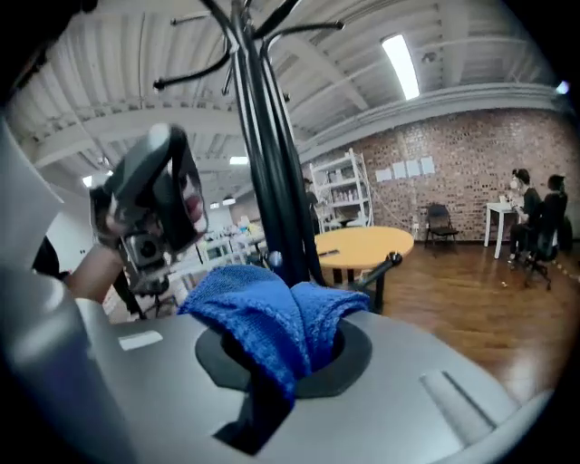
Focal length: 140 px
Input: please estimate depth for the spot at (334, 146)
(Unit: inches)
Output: 121.5 in
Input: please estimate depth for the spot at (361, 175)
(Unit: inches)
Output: 106.9 in
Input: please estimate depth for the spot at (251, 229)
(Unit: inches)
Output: 117.8 in
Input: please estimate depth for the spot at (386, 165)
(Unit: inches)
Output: 94.1 in
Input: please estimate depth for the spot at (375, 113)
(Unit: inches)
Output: 74.4 in
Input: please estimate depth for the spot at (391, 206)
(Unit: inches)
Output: 100.2 in
